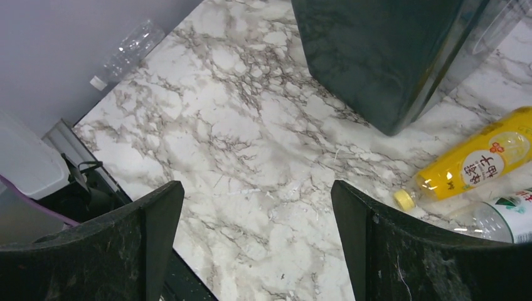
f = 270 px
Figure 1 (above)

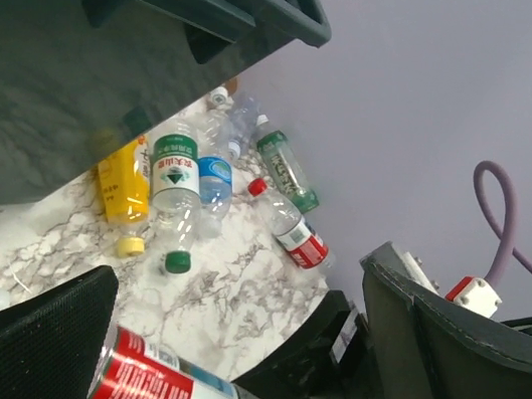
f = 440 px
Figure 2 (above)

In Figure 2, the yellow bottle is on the left.
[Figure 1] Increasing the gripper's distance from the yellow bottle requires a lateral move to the left.
